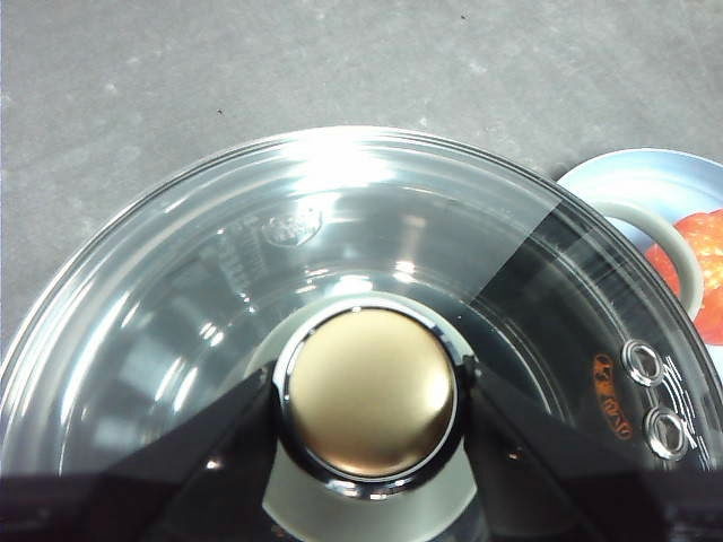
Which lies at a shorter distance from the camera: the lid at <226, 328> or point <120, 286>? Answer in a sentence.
The closer one is point <120, 286>.

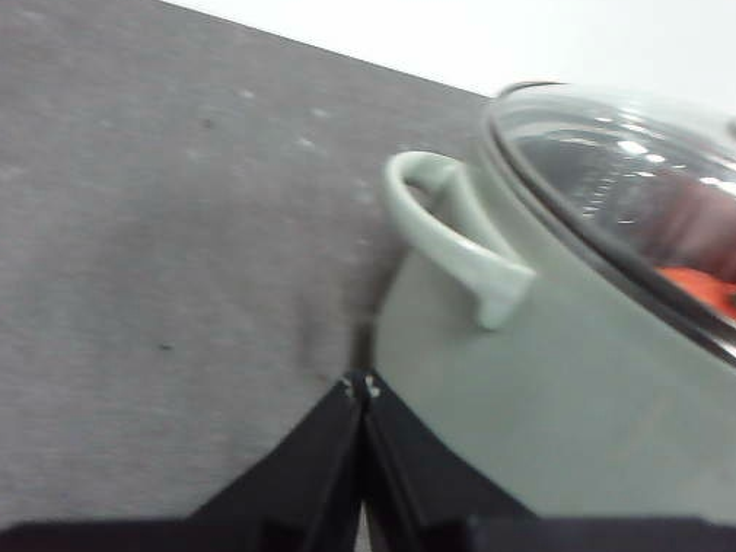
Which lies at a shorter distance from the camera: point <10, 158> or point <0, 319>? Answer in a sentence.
The closer one is point <0, 319>.

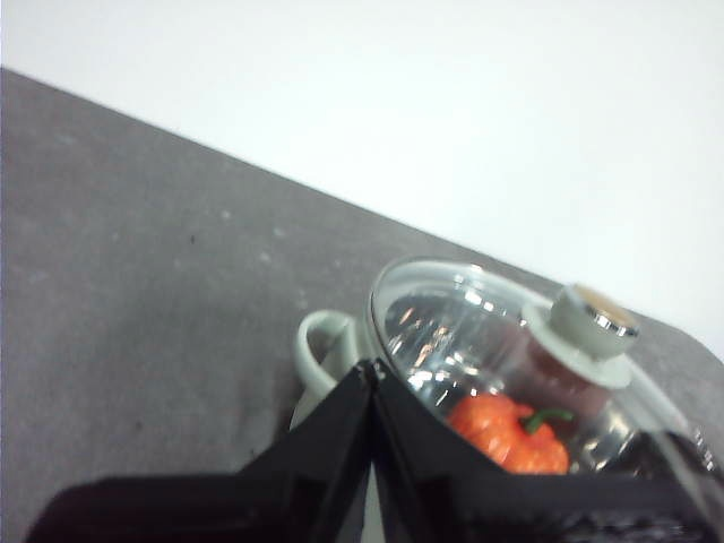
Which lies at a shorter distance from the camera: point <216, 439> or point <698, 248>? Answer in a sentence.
The closer one is point <216, 439>.

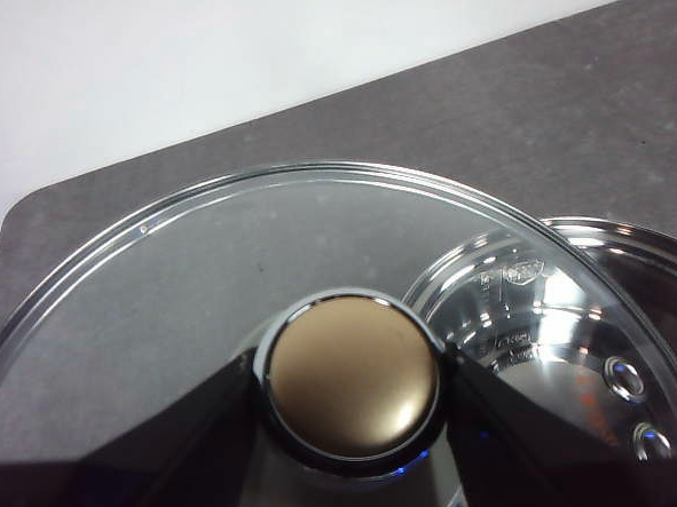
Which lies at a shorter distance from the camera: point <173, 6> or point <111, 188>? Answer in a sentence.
The closer one is point <173, 6>.

